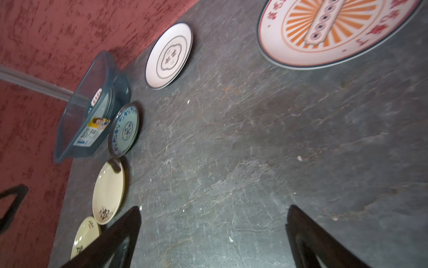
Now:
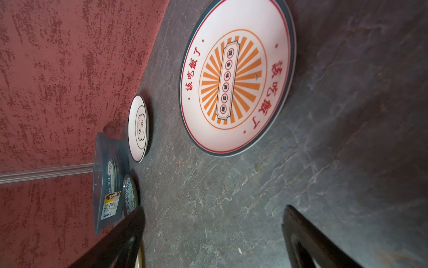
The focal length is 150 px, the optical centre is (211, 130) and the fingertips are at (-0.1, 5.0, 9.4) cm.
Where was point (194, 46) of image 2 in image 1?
out of view
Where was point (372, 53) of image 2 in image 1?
out of view
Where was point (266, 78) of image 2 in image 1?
[382, 9]
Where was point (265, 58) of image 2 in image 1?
out of view
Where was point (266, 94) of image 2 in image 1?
[379, 21]
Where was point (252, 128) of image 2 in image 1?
[358, 45]
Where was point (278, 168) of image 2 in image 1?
[371, 83]
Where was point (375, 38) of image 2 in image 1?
out of view
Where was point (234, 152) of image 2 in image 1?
[327, 64]
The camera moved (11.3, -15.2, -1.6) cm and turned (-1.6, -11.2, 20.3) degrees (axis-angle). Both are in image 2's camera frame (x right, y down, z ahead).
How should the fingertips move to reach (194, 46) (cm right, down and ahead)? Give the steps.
Same point in image 1: out of view, so can't triangulate
Depth ≈ 23.1 cm
Right of the camera ≈ -2.7 cm
Down from the camera ≈ -12.0 cm
From the fingertips = (right, down, depth) - fingertips = (-2.7, -12.0, 23.1) - (-0.1, 5.0, 9.4) = (-2.6, -17.0, 13.7) cm
If I closed now, would that point be between the fingertips? no
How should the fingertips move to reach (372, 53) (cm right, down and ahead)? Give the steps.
Same point in image 1: out of view, so can't triangulate
Depth ≈ 9.9 cm
Right of the camera ≈ 10.6 cm
Down from the camera ≈ -4.8 cm
From the fingertips = (right, down, depth) - fingertips = (10.6, -4.8, 9.9) - (-0.1, 5.0, 9.4) = (10.7, -9.8, 0.5) cm
If I closed now, would that point be between the fingertips? no
